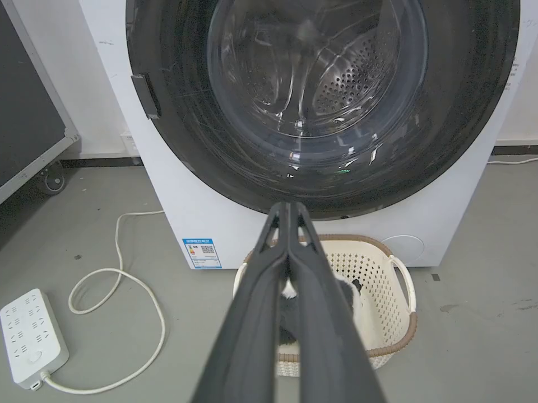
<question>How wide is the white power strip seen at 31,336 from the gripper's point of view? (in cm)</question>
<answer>Close to 11.6 cm.</answer>
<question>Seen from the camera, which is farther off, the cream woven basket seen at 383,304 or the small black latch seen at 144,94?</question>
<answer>The cream woven basket sits farther back.</answer>
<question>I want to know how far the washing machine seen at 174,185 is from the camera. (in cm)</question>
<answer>50.8 cm, roughly.</answer>
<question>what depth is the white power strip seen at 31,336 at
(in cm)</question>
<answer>It's 56.7 cm away.</answer>
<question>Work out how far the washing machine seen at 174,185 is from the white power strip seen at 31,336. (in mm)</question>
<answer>Around 481 mm, point to point.</answer>
